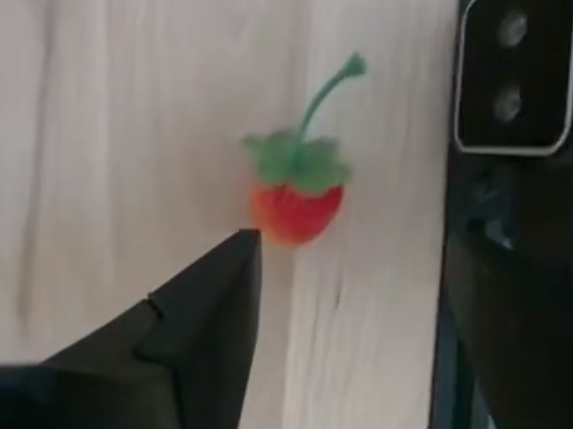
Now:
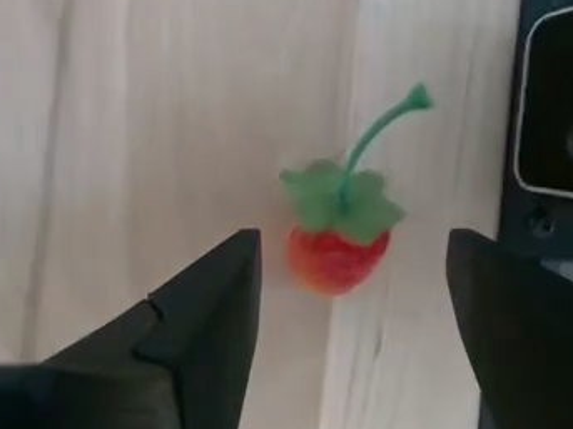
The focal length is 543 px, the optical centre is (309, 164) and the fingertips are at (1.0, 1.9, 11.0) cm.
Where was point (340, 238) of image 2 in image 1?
[296, 192]
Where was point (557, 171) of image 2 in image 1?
[486, 133]
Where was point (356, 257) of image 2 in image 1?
[312, 210]
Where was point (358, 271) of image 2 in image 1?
[315, 223]
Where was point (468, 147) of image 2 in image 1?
[414, 119]
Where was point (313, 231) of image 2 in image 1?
[271, 186]
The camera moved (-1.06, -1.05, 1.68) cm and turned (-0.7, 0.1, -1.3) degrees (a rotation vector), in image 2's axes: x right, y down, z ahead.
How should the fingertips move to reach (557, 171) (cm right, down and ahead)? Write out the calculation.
Match in image 1: (486, 133)
Lens distortion: small
Corrected for the turn = (486, 133) rotated by (0.7, -0.1, 1.3) degrees = (486, 130)
Disparity in x = 486 - 557 = -71 px
Pixels from centre = 486 - 309 = 177 px
Depth = (focal length · move right - pixels from centre · move ahead) / disparity = (543 · (-1.06) - 177 · 1.68) / (-71) = (-575.58 - 297.36) / (-71) = -872.94 / (-71) = 12.3 cm
Right of the camera = (x - centre x) · depth / focal length = (557 - 309) · 12.3 / 543 = 5.6 cm
Down from the camera = (y - centre y) · depth / focal length = (171 - 164) · 12.3 / 543 = 0.2 cm
From the fingertips = (right, down, depth) - fingertips = (5.6, 0.2, 12.3) - (1.0, 1.9, 11.0) = (4.6, -1.7, 1.3) cm
Would closing now pinch that exact spot? no
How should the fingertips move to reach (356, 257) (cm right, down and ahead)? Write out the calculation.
Match in image 1: (312, 210)
Lens distortion: small
Corrected for the turn = (312, 210) rotated by (0.7, -0.1, 1.3) degrees = (310, 203)
Disparity in y = 203 - 257 = -54 px
Pixels from centre = 203 - 164 = 39 px
Depth = (focal length · move down - pixels from centre · move ahead) / disparity = (543 · (-1.05) - 39 · 1.68) / (-54) = (-570.15 - 65.52) / (-54) = -635.67 / (-54) = 11.8 cm
Right of the camera = (x - centre x) · depth / focal length = (356 - 309) · 11.8 / 543 = 1.0 cm
Down from the camera = (y - centre y) · depth / focal length = (257 - 164) · 11.8 / 543 = 2.0 cm
From the fingertips = (right, down, depth) - fingertips = (1.0, 2.0, 11.8) - (1.0, 1.9, 11.0) = (0.0, 0.1, 0.8) cm
Would closing now pinch that exact spot? maybe
